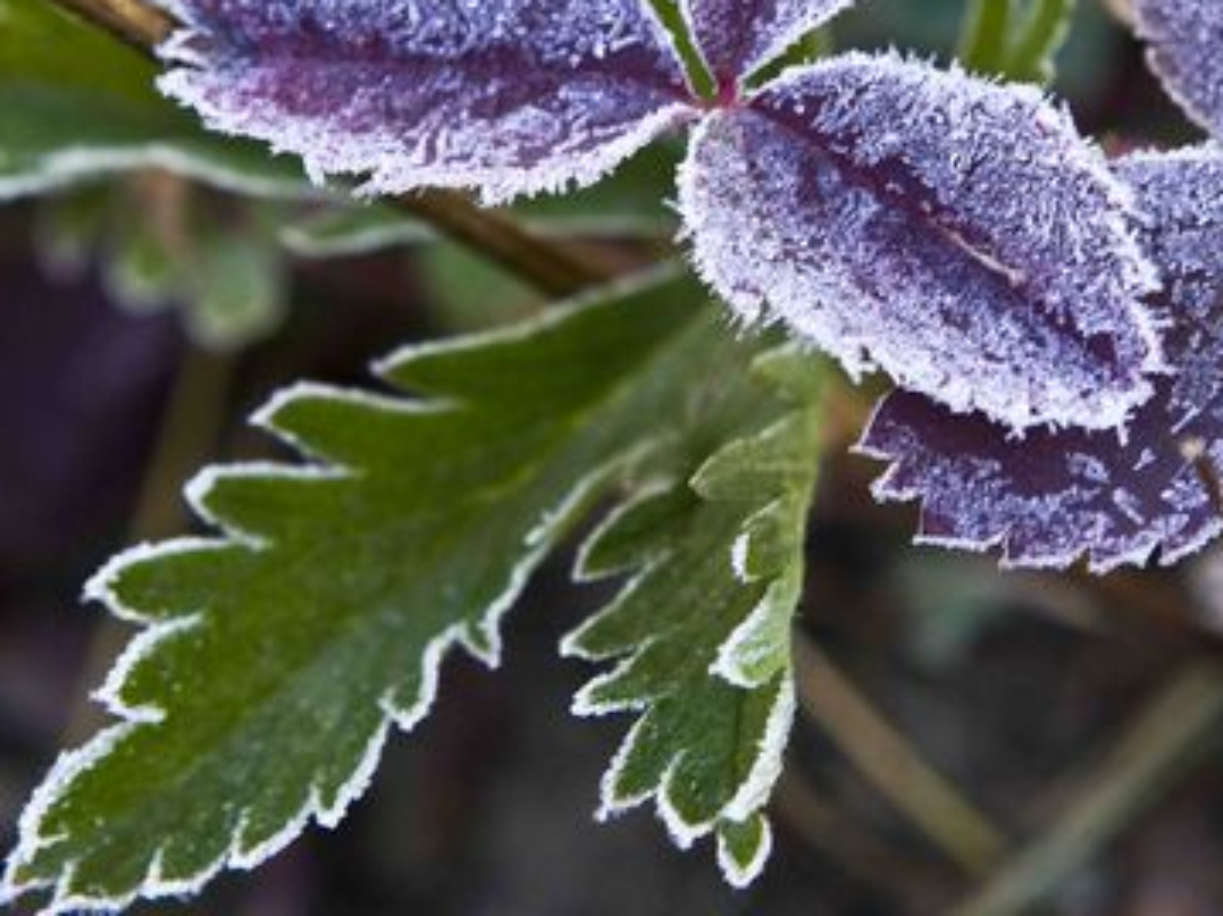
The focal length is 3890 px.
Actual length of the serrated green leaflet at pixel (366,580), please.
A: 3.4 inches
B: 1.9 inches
B
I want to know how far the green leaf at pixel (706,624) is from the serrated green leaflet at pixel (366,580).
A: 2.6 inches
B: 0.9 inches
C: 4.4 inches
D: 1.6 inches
B
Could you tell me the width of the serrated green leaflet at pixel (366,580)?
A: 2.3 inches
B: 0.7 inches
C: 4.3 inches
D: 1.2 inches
B
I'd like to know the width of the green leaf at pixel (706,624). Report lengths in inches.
0.4 inches
